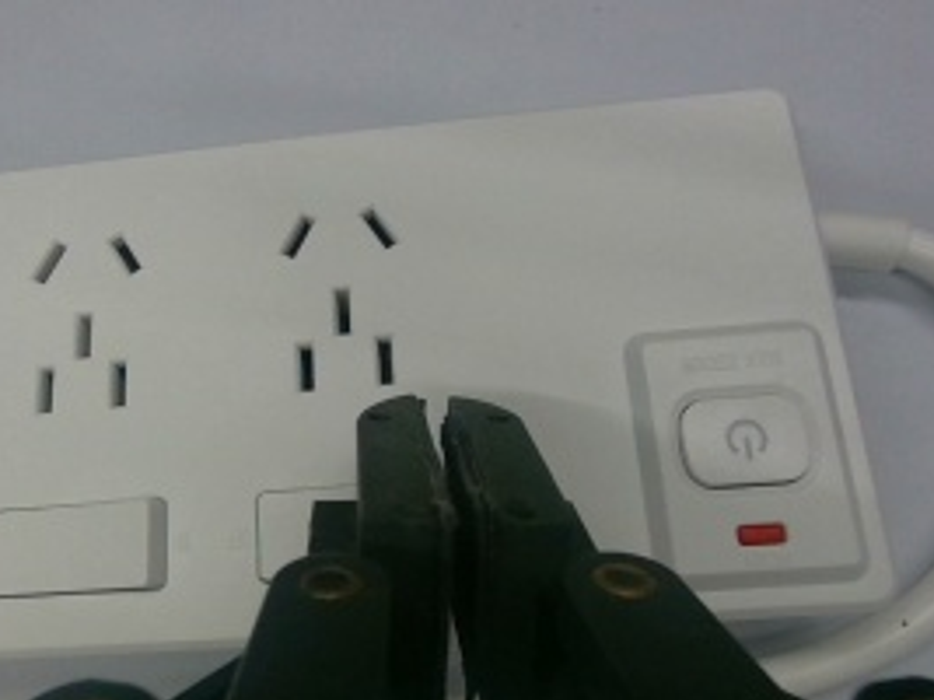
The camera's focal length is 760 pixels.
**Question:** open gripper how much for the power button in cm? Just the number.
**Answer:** 1.7

